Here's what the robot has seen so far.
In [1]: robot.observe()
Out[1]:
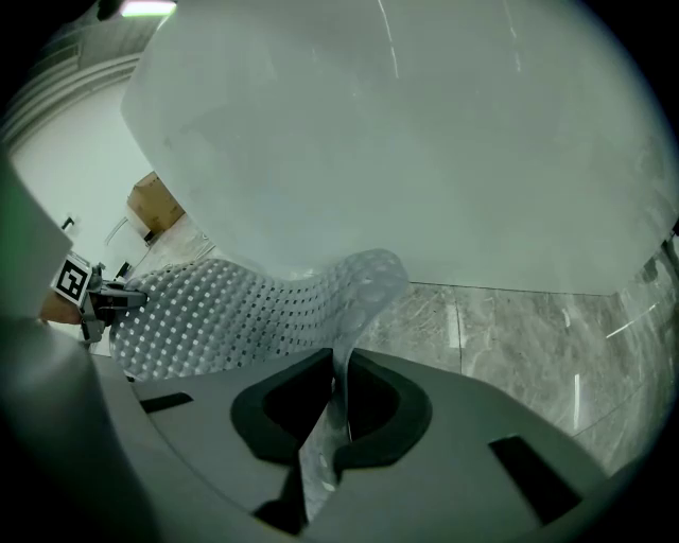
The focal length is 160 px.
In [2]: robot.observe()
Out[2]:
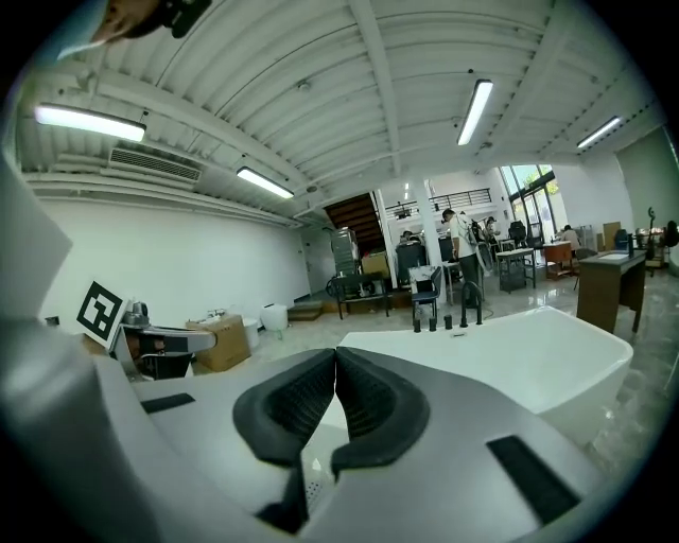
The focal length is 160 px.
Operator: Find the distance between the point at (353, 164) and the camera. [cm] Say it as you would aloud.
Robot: Two hundred thirty-four centimetres
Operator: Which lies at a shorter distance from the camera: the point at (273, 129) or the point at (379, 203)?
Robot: The point at (273, 129)
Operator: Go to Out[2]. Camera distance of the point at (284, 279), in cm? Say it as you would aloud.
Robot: Four hundred seven centimetres
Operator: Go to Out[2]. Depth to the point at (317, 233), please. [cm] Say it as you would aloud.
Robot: Four hundred ninety-six centimetres
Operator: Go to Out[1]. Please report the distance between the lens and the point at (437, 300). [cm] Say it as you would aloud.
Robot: Twenty-nine centimetres
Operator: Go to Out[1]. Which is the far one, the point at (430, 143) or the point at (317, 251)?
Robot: The point at (317, 251)
